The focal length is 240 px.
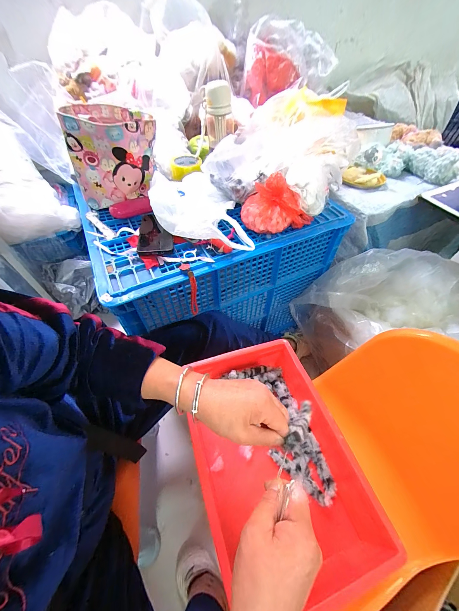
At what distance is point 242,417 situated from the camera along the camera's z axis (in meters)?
0.277

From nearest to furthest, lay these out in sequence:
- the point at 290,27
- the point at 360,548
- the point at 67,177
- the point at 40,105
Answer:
the point at 360,548 → the point at 40,105 → the point at 67,177 → the point at 290,27

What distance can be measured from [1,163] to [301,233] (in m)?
0.901

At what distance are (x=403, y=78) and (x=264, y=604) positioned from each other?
1.881 metres

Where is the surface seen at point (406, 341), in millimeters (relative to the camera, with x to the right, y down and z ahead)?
(272, 56, 362)

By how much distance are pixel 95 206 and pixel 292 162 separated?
0.525m

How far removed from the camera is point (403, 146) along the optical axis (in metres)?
0.752

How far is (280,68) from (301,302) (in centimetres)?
87.8

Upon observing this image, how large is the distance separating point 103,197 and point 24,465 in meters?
0.604

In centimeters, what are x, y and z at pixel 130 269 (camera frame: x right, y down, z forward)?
(-20.8, -7.5, 49.5)

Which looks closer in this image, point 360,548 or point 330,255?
point 360,548

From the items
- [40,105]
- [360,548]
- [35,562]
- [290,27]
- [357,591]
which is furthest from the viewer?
[290,27]

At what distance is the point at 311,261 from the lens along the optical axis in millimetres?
687

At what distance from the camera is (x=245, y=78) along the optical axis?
0.932m

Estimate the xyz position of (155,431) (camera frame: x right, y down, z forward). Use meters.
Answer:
(-0.240, 0.410, 0.766)

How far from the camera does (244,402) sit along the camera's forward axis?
0.935ft

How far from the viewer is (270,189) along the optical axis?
21.07 inches

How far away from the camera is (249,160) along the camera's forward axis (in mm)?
535

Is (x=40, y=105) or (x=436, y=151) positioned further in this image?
(x=436, y=151)

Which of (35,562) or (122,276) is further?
(122,276)

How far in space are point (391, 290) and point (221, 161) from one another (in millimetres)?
631

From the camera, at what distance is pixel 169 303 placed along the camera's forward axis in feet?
1.780

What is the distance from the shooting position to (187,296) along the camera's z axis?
55.5 centimetres
